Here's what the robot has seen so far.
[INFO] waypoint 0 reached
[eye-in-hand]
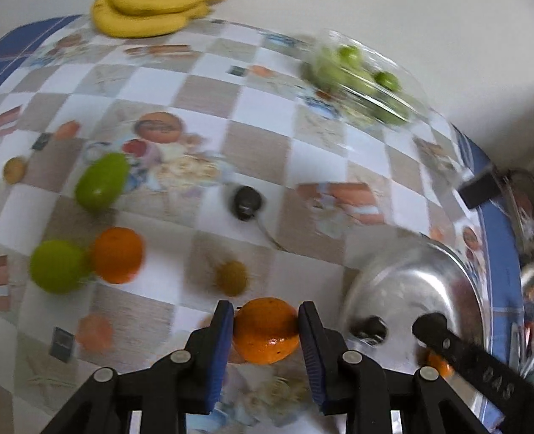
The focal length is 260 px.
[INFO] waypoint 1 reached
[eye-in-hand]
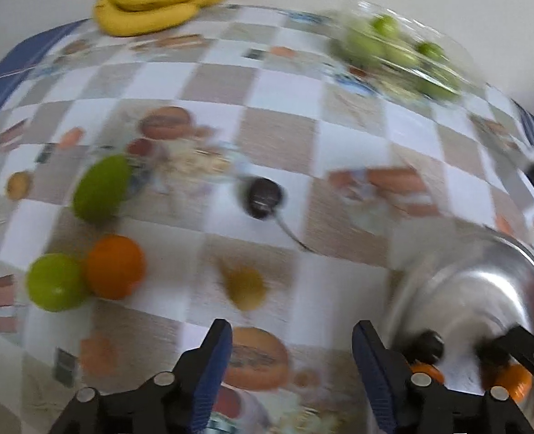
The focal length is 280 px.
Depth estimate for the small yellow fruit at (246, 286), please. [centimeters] 15.6 cm
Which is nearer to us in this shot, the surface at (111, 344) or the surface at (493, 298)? the surface at (111, 344)
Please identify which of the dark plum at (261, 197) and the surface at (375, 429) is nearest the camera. the surface at (375, 429)
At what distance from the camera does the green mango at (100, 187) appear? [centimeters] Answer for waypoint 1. 16.8 cm
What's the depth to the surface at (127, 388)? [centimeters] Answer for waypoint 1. 14.0 cm
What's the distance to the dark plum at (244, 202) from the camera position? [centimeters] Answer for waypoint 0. 20.4 cm
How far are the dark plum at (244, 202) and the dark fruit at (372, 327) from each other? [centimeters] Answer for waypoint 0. 15.0 cm
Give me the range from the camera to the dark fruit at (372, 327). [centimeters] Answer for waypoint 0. 19.3 cm
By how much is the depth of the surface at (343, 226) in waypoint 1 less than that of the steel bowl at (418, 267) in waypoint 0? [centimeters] 4.4 cm
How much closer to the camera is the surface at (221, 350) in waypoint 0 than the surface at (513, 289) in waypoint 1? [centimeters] 9.9 cm
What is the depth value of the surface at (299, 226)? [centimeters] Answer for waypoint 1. 19.8 cm
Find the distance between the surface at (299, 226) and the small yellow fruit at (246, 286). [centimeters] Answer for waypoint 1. 6.3 cm
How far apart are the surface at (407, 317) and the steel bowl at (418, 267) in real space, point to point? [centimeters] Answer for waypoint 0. 5.5 cm
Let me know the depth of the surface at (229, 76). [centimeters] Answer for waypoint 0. 28.7 cm
